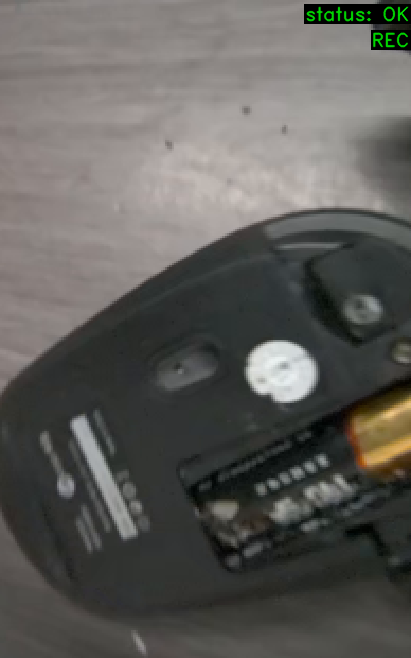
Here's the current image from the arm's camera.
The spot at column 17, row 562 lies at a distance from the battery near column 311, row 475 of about 7 cm.
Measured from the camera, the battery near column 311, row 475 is 9 cm away.
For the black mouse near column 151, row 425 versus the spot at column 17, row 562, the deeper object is the spot at column 17, row 562.
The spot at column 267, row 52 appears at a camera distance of 13 cm.
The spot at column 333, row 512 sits 9 cm from the camera.
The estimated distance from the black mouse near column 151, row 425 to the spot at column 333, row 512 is 3 cm.
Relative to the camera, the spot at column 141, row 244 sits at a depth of 13 cm.
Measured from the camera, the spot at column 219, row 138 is 13 cm away.
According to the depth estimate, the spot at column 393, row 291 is 9 cm from the camera.
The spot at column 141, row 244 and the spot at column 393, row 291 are 6 cm apart.
